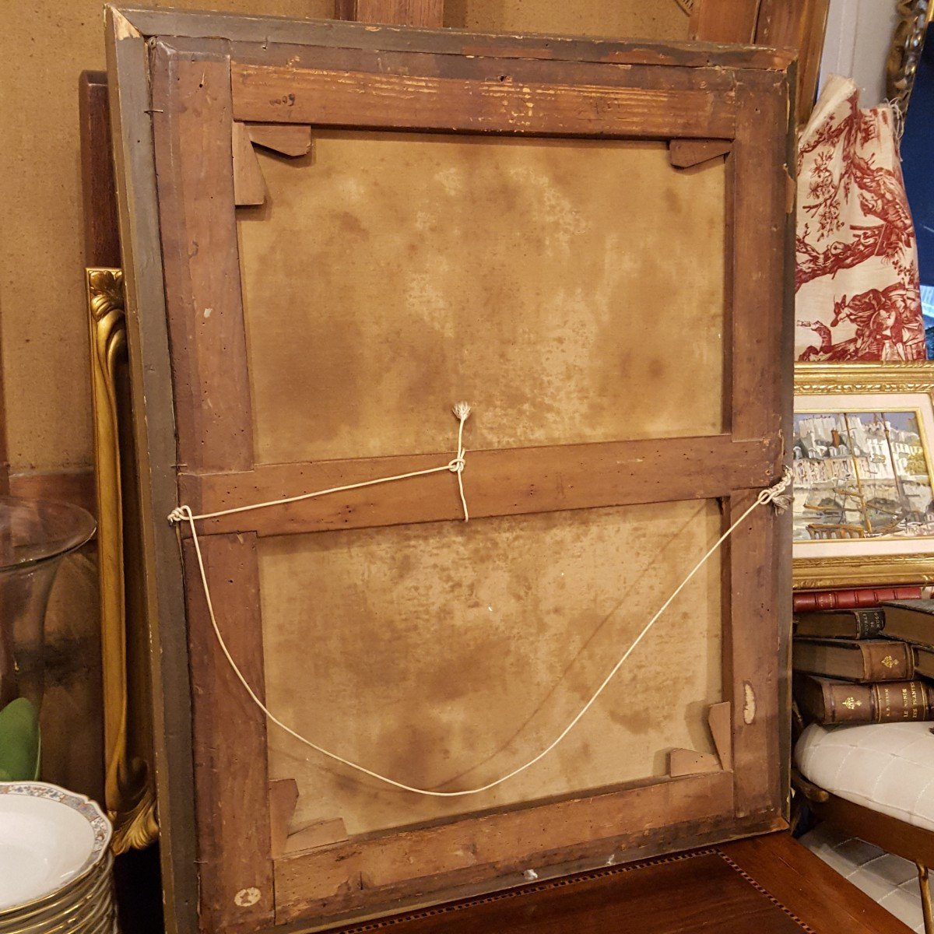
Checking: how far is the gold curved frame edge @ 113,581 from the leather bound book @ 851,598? 0.95 meters
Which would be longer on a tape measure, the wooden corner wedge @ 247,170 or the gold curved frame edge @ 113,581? The gold curved frame edge
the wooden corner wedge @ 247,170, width 0.03 meters
